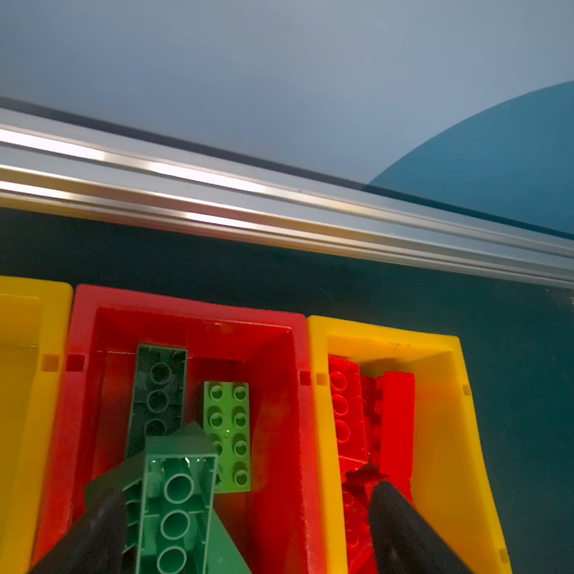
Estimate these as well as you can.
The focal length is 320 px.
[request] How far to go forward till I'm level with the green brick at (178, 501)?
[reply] approx. 3 cm
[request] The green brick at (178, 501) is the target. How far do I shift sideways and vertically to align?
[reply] 3 cm to the left and 5 cm down
